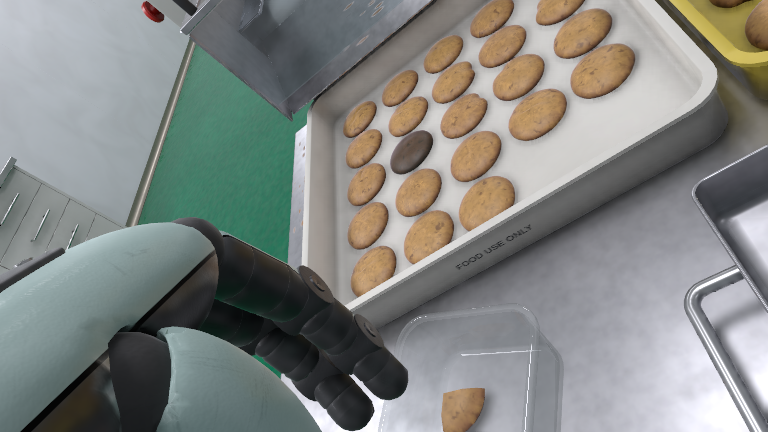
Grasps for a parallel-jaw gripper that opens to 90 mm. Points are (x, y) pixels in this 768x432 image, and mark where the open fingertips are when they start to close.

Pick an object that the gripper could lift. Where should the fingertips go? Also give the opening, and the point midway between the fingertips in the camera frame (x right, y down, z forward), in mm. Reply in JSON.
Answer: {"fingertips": [[593, 105], [612, 41]], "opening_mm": 81, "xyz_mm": [217, -142, 570]}

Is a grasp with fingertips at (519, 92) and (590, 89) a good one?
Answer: No

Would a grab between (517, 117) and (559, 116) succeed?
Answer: No

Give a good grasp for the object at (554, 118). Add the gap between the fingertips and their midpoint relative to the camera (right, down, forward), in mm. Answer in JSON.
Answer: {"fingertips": [[507, 118], [571, 115]], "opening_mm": 79, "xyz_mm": [161, -103, 601]}

